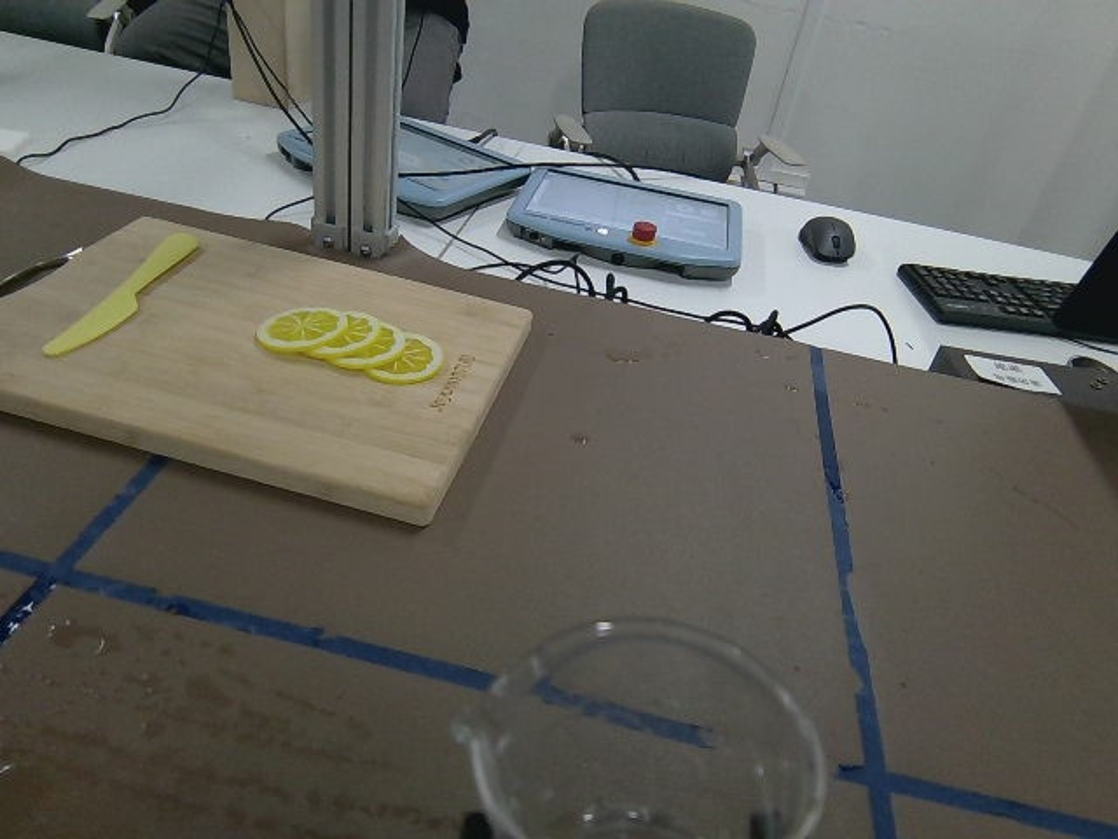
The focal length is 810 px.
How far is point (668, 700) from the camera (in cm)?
36.7
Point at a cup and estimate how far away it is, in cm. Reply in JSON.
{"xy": [634, 726], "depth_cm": 34.8}
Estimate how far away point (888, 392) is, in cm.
64.6
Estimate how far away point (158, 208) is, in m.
0.704
